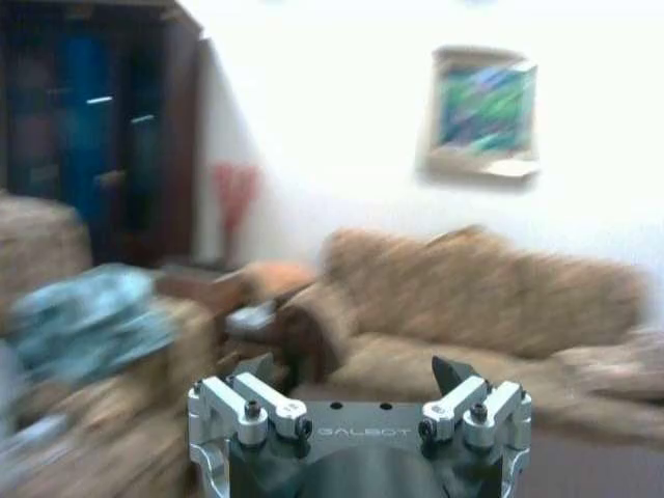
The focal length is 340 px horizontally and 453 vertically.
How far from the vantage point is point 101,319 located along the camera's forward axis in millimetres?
1161

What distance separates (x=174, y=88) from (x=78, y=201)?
100.7cm

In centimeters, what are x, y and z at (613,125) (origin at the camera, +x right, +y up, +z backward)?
(193.0, 65.7, -233.6)

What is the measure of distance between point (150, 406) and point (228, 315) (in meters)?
0.852

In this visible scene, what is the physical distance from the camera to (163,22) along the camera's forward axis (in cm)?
236.6

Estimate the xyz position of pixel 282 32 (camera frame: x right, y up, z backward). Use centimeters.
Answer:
(-43.5, 130.8, -268.5)

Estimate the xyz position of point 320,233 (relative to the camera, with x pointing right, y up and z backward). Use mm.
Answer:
(-135, 103, -2691)

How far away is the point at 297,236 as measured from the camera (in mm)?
2723

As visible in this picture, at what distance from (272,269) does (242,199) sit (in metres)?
0.603

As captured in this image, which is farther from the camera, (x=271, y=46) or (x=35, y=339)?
(x=271, y=46)

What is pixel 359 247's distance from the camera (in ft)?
7.739

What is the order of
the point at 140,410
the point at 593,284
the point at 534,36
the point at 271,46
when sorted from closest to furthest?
the point at 140,410
the point at 593,284
the point at 534,36
the point at 271,46

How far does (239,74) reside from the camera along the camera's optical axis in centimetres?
275.8

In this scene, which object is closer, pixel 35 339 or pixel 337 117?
pixel 35 339

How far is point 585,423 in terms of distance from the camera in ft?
5.048

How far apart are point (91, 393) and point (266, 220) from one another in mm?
1785

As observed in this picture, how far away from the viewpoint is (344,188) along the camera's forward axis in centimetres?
265.1

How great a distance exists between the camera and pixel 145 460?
1000mm

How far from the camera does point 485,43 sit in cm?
244.2

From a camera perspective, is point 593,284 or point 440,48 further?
point 440,48

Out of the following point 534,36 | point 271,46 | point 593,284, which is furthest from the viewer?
point 271,46

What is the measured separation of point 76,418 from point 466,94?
2.595 m

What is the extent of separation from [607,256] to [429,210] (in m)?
1.259
